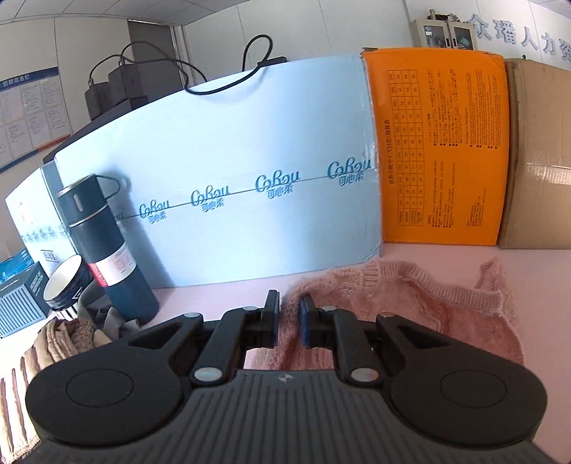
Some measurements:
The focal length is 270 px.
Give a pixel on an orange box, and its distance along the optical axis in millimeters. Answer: (443, 150), 301 mm
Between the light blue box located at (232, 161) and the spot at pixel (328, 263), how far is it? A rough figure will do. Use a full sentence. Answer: The light blue box located at (232, 161) lies at a distance from the spot at pixel (328, 263) of about 194 mm.
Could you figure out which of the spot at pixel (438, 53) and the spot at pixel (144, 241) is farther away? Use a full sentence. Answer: Comparing how far the spot at pixel (438, 53) and the spot at pixel (144, 241) are from the camera, the farther is the spot at pixel (144, 241).
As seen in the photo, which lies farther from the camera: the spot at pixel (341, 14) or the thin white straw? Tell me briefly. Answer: I don't see a thin white straw.
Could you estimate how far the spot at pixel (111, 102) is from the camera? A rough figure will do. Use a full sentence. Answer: The range from the camera to the spot at pixel (111, 102) is 340 mm.
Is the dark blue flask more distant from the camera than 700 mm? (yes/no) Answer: no
